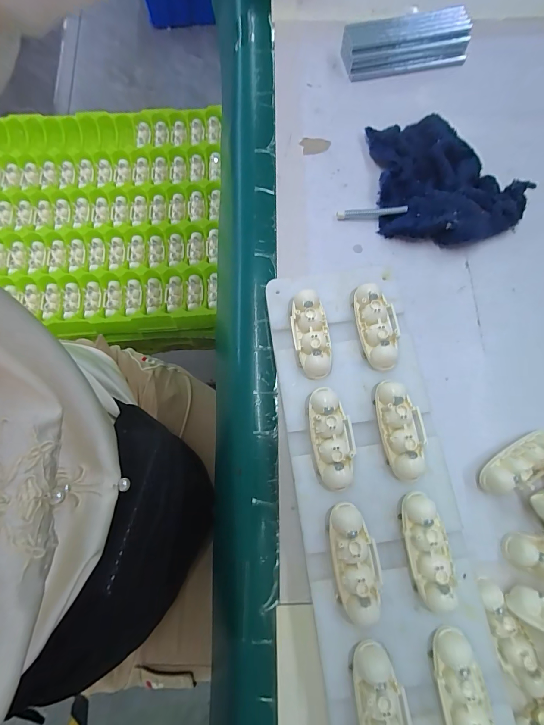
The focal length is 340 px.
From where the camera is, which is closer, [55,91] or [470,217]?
[470,217]

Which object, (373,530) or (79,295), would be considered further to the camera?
(79,295)

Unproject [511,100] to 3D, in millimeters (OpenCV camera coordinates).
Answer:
(228, -251, 329)

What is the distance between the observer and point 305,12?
14.40 inches

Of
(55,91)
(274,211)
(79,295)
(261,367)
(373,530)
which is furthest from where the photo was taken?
(55,91)

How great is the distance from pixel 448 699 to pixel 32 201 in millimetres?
760

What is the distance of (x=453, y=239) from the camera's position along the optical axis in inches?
10.95

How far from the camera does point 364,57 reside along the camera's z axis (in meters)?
0.328

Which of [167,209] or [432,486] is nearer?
[432,486]

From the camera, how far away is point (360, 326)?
0.808 feet

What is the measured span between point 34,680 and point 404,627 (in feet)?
0.869

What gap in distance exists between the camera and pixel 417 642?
199mm

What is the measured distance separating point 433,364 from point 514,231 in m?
0.143

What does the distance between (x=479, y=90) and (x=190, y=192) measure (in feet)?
1.326

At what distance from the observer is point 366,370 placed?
0.793 ft

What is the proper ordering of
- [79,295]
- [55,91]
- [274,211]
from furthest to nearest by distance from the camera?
[55,91]
[79,295]
[274,211]

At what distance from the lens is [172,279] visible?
519mm

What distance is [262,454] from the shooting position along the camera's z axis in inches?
9.73

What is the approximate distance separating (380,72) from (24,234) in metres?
0.541

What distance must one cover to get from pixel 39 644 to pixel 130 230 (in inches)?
19.89

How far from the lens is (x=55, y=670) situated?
0.858ft

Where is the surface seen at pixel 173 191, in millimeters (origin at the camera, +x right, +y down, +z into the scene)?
(-160, -279, 562)

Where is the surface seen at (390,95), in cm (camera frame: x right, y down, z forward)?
(11.9, -26.7, 34.4)
